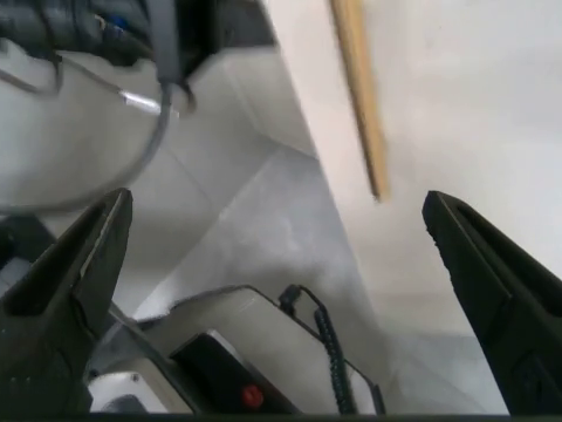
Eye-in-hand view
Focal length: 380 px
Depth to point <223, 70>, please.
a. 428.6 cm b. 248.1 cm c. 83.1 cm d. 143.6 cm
c. 83.1 cm
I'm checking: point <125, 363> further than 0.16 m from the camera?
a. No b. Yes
b. Yes
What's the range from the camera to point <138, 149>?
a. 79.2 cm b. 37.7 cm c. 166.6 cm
a. 79.2 cm
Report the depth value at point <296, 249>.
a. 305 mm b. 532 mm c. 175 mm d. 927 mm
d. 927 mm
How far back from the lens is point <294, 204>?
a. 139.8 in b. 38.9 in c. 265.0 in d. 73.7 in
b. 38.9 in
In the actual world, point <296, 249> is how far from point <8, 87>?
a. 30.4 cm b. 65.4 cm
b. 65.4 cm
